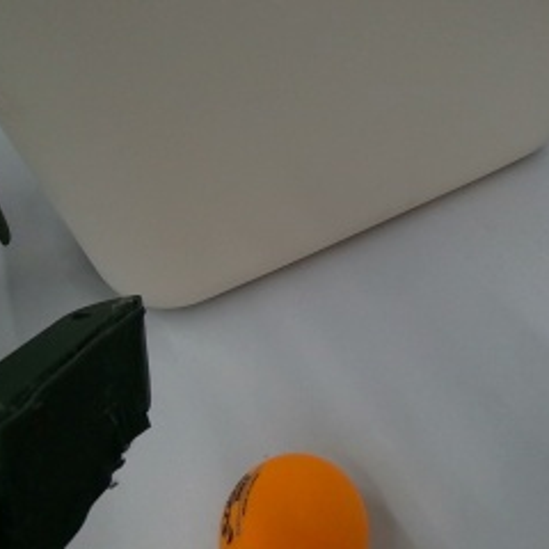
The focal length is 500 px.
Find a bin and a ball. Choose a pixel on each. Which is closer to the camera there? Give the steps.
Bin: at (257, 126), depth ≈ 16.4 cm
Ball: at (298, 506), depth ≈ 12.4 cm
Depths: 12.4 < 16.4
Answer: ball
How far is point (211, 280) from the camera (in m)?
0.202
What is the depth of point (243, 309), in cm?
21.5
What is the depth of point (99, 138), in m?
0.144
